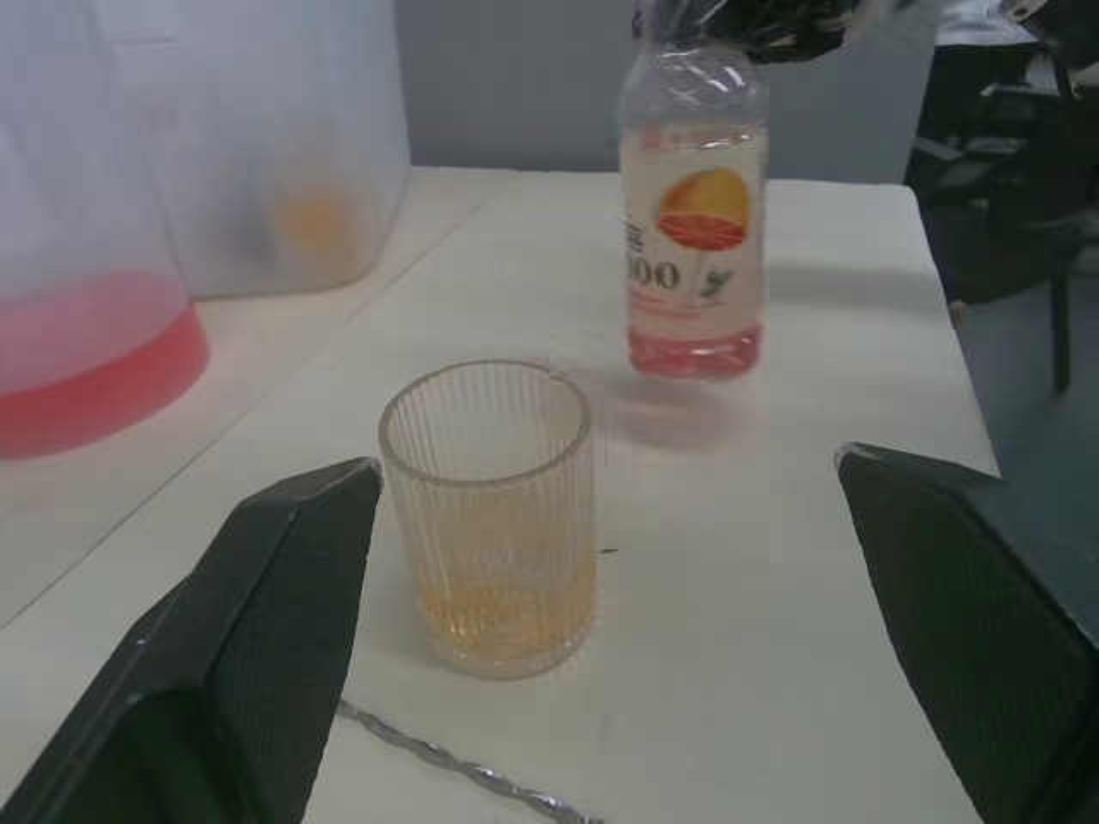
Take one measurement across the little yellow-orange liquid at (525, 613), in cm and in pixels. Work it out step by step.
Physical size ≈ 5.7 cm
Opposite edges: (429, 629), (590, 604)
Apparent size = √((590 − 429)² + (629 − 604)²) = 163 px
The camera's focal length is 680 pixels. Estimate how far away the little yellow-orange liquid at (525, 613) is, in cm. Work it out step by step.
Distance = focal length × physical size / apparent size = 680 × 5.7 / 163 = 23.8 cm
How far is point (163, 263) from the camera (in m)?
0.397
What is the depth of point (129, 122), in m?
0.381
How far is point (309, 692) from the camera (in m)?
0.073
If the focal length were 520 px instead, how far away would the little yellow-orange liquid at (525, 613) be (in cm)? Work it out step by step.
Distance = focal length × physical size / apparent size = 520 × 5.7 / 163 = 18.2 cm
